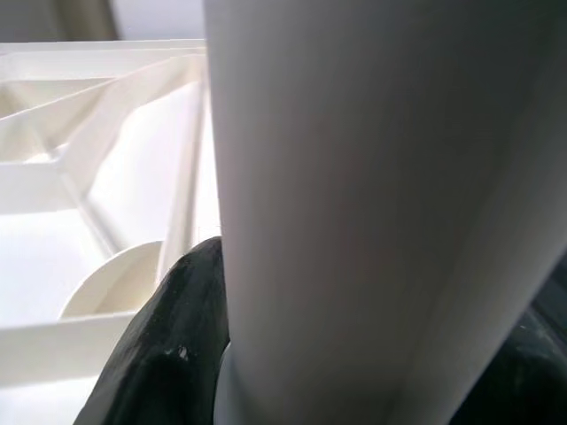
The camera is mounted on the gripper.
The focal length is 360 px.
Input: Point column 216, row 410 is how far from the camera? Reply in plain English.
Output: The camera is separated from point column 216, row 410 by 2.5 inches.
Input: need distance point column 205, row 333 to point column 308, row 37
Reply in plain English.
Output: In the real scene, point column 205, row 333 and point column 308, row 37 are separated by 1.9 inches, point to point.
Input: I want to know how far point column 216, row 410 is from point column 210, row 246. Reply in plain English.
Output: Measured in 3D, the distance from point column 216, row 410 to point column 210, row 246 is 1.2 inches.
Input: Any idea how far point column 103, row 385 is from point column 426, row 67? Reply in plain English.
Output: The 3D distance between point column 103, row 385 and point column 426, row 67 comes to 2.6 inches.
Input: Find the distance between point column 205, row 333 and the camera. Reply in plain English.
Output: The distance between the lens and point column 205, row 333 is 2.4 inches.
